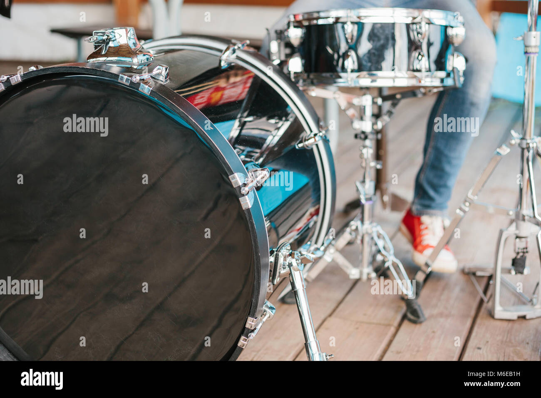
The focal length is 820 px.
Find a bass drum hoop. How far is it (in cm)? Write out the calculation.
Pixel: (288, 97)
Endpoints: (203, 35), (333, 212)
Apparent size = sqrt((333 - 203)^2 + (212 - 35)^2) = 220 px
Actual size: about 44.3 cm
Depth = focal length * actual size / apparent size = 820 * 44.3 / 220 = 165.1 cm
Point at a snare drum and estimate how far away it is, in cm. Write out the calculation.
Pixel: (373, 47)
Endpoints: (269, 47), (462, 57)
Apparent size = sqrt((462 - 269)^2 + (57 - 47)^2) = 193 px
Actual size: about 39.0 cm
Depth = focal length * actual size / apparent size = 820 * 39.0 / 193 = 165.7 cm
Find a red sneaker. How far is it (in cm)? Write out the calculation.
Pixel: (428, 241)
Endpoints: (407, 211), (450, 272)
Apparent size = sqrt((450 - 407)^2 + (272 - 211)^2) = 75 px
Actual size: about 18.2 cm
Depth = focal length * actual size / apparent size = 820 * 18.2 / 75 = 199.0 cm
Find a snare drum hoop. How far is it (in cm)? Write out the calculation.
Pixel: (377, 19)
Endpoints: (289, 22), (461, 25)
Apparent size = sqrt((461 - 289)^2 + (25 - 22)^2) = 172 px
Actual size: about 34.7 cm
Depth = focal length * actual size / apparent size = 820 * 34.7 / 172 = 165.4 cm
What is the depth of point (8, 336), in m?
1.602
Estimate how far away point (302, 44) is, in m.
1.706
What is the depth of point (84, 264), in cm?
153.3
